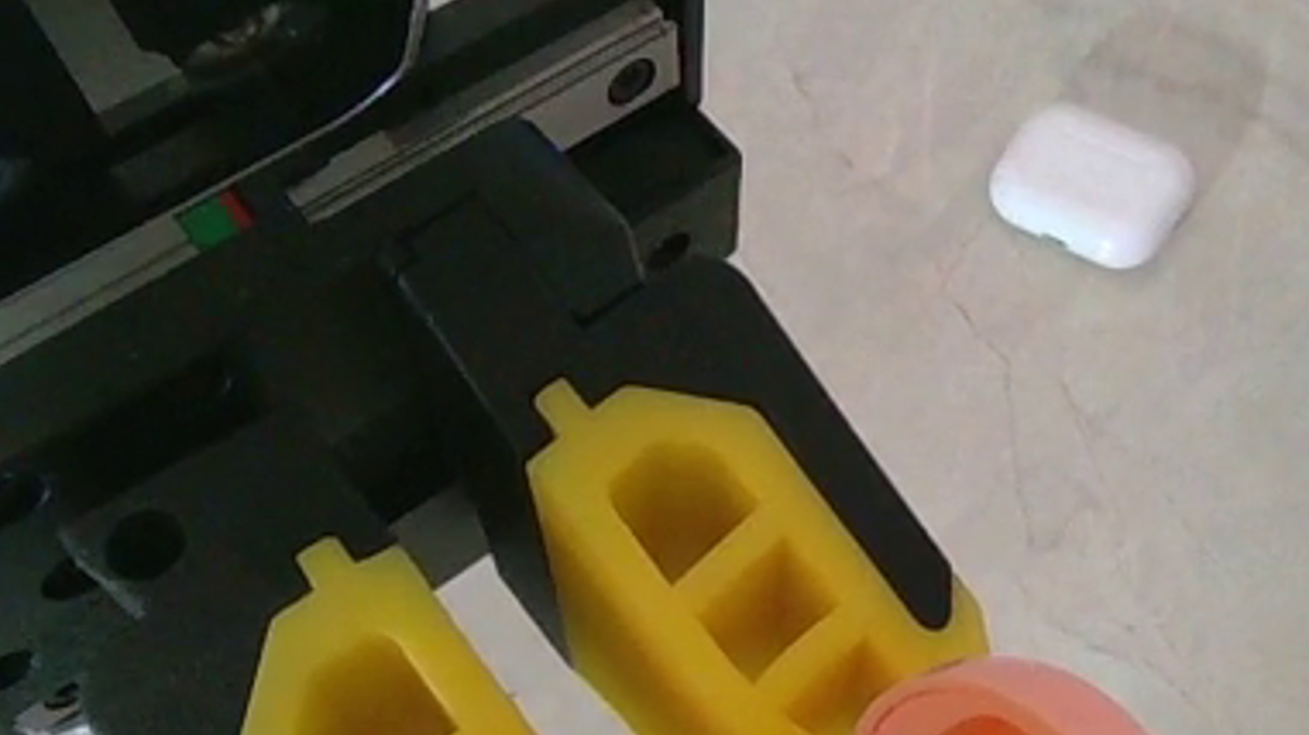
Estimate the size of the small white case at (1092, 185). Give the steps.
Physical size ≈ 5.7 cm
Opposite edges: (1012, 147), (1177, 225)
Size in pixels = √((1177 − 1012)² + (225 − 147)²) = 183 px
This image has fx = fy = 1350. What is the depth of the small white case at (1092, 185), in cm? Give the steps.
Depth = focal length × physical size ÷ size in pixels = 1350 × 5.7 ÷ 183 = 42.0 cm
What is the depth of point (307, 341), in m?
0.116
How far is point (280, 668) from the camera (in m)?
0.099
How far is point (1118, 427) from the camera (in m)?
0.409
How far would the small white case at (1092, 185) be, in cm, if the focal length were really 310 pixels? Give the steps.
Depth = focal length × physical size ÷ size in pixels = 310 × 5.7 ÷ 183 = 9.7 cm
